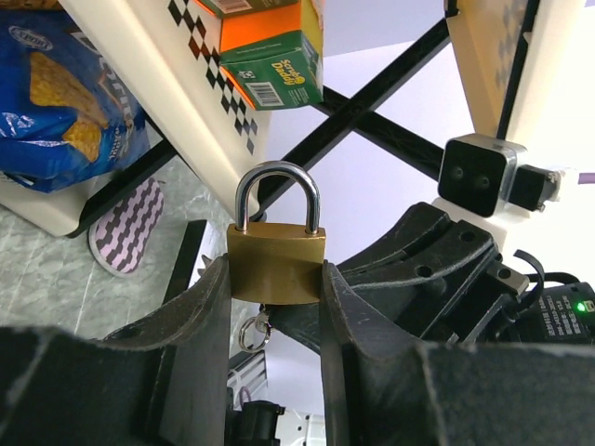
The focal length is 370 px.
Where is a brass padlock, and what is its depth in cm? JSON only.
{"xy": [275, 257], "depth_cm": 13.4}
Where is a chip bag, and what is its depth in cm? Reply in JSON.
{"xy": [72, 121], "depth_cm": 27.7}
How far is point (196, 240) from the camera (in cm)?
59.9
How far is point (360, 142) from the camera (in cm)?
84.7
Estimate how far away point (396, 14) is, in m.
0.750
